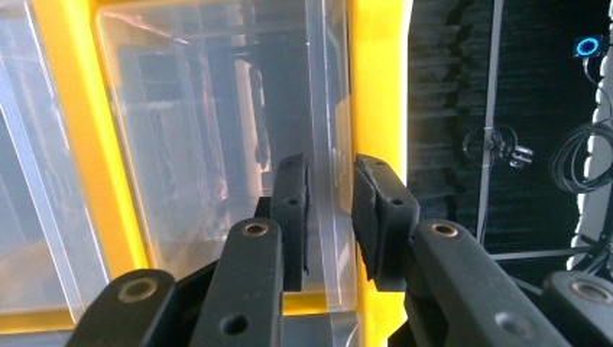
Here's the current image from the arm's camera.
How much farther from the viewer is the point at x=566, y=113 than the point at x=119, y=260?
=> The point at x=566, y=113 is 5.9 ft farther back.
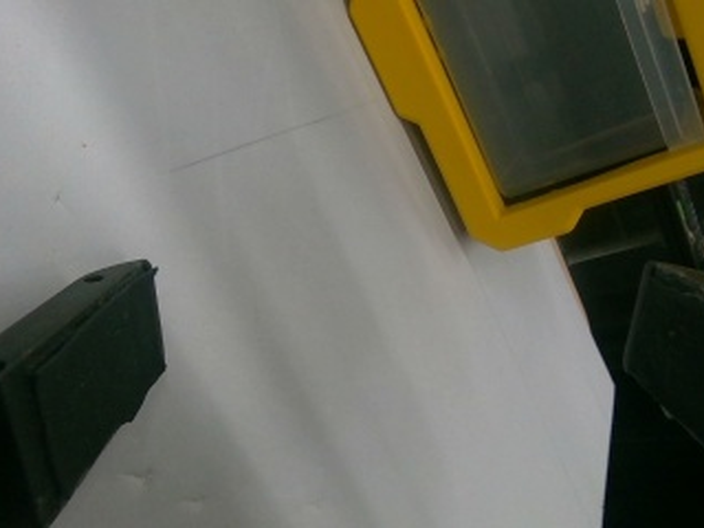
How much farther from the viewer is the point at x=394, y=326 than the point at x=108, y=203?
=> The point at x=394, y=326 is 0.2 ft farther back.
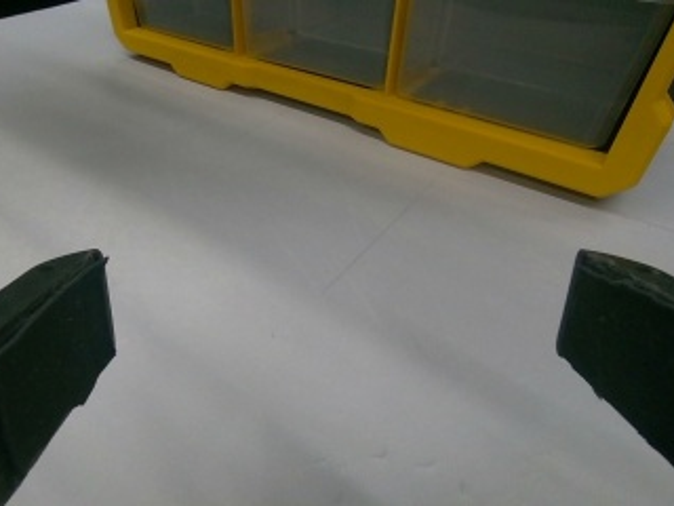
How much farther from the viewer is the point at x=519, y=258 than the point at x=224, y=372?
=> The point at x=519, y=258 is 0.2 ft farther back.
